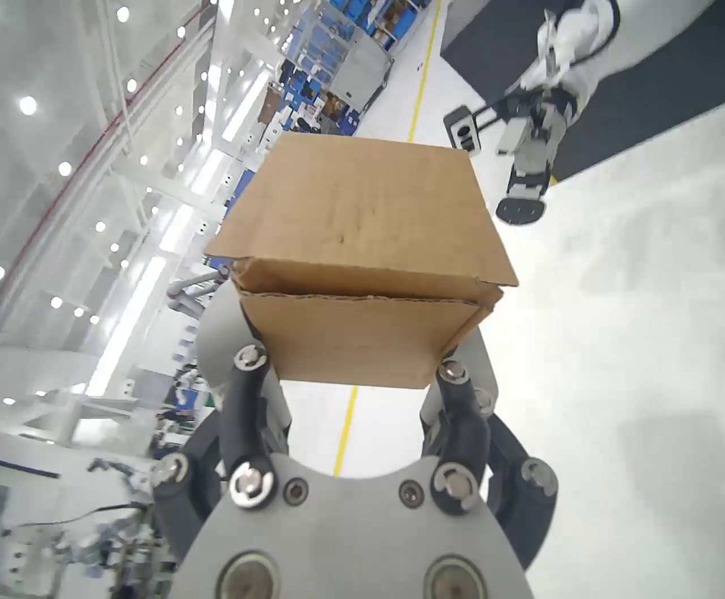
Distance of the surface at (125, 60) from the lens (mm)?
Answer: Roughly 5057 mm from the viewpoint.
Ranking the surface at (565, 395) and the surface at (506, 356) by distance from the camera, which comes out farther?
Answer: It's the surface at (506, 356).
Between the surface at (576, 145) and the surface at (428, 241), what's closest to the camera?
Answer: It's the surface at (428, 241).
